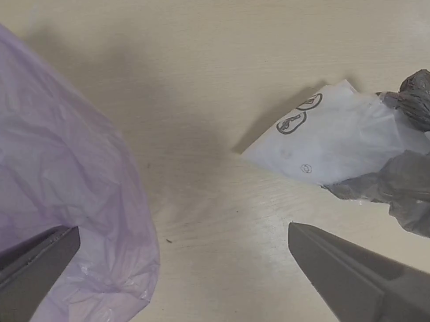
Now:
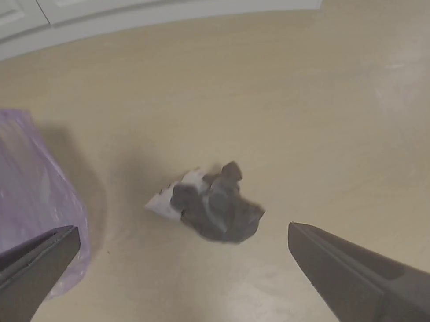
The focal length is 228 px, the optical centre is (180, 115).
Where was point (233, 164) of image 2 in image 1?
[429, 75]
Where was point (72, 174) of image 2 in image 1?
[84, 98]
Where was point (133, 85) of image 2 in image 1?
out of view
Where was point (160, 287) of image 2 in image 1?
[263, 293]
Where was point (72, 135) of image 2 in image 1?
[79, 31]
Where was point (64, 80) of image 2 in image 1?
out of view
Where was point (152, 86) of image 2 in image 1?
out of view
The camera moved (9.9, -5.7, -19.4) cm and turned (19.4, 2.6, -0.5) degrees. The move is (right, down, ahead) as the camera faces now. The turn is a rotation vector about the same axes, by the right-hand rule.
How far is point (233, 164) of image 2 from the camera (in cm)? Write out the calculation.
Match in image 1: (429, 75)
Lens distortion: too large to triangulate
Depth ≈ 31.6 cm
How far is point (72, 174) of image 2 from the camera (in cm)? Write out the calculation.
Match in image 1: (84, 98)
Lens distortion: too large to triangulate
Depth ≈ 41.7 cm
